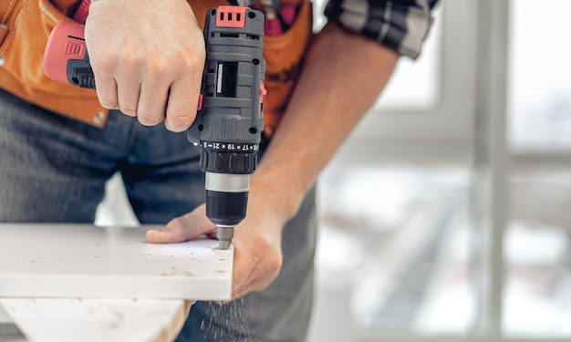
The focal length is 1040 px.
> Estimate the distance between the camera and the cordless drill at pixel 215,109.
0.935 meters
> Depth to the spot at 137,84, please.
0.910 meters
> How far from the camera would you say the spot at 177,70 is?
0.898 meters
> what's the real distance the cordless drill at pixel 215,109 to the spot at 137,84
0.075 meters
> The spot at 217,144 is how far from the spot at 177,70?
0.081 meters
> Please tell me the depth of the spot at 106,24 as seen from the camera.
0.894 meters
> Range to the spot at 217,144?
0.937 meters
